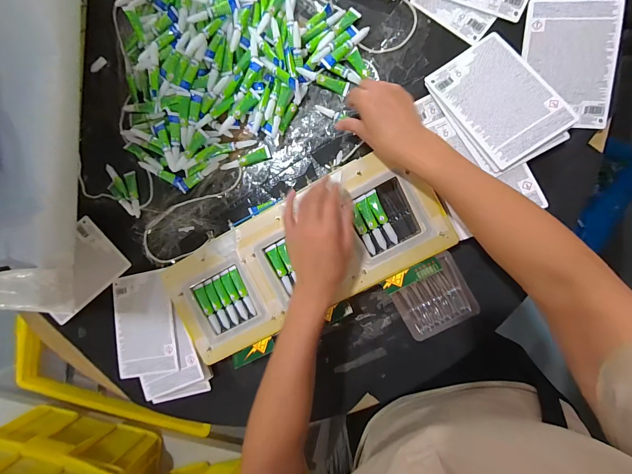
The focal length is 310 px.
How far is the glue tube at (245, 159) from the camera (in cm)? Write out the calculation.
Edge pixels: (220, 169), (268, 147)
True size ≈ 8.4 cm
Size in pixels = √((268 − 220)² + (169 − 147)²) = 53 px
Depth = focal length × true size / size in pixels = 310 × 8.4 / 53 = 49.1 cm
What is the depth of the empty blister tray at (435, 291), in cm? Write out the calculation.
Edge pixels: (400, 315), (464, 279)
True size ≈ 10.9 cm
Size in pixels = √((464 − 400)² + (315 − 279)²) = 73 px
Depth = focal length × true size / size in pixels = 310 × 10.9 / 73 = 46.3 cm
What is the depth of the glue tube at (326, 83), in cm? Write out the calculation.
Edge pixels: (296, 71), (348, 89)
True size ≈ 8.4 cm
Size in pixels = √((348 − 296)² + (89 − 71)²) = 55 px
Depth = focal length × true size / size in pixels = 310 × 8.4 / 55 = 47.3 cm
